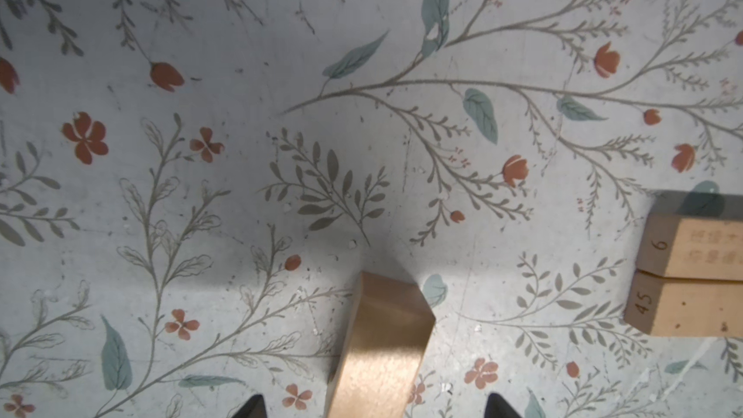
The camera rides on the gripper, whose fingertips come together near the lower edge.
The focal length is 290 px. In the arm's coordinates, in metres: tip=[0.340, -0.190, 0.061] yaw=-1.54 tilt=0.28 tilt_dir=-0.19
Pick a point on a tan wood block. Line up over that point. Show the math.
Tan wood block: pixel (379, 362)
Going straight down, the gripper lands at: (369, 374)
Offset right in the image ≈ 0.003 m
Offset up in the image ≈ 0.005 m
Image right, in the arm's axes = (cos(yaw), sin(yaw)) = (cos(-1.54), sin(-1.54)) = (0.031, -1.000)
Image up, in the arm's axes = (-sin(yaw), cos(yaw)) = (1.000, 0.031)
Move = offset right × image right + offset up × image up = 0.003 × (0.031, -1.000) + 0.005 × (1.000, 0.031) = (0.005, -0.003) m
New position = tip + move = (0.340, -0.190) + (0.005, -0.003) = (0.345, -0.193) m
Distance to move = √(0.005² + (-0.003)²) = 0.006 m
Lined up before the move (within 0.02 m)? 0.006 < 0.02, so yes
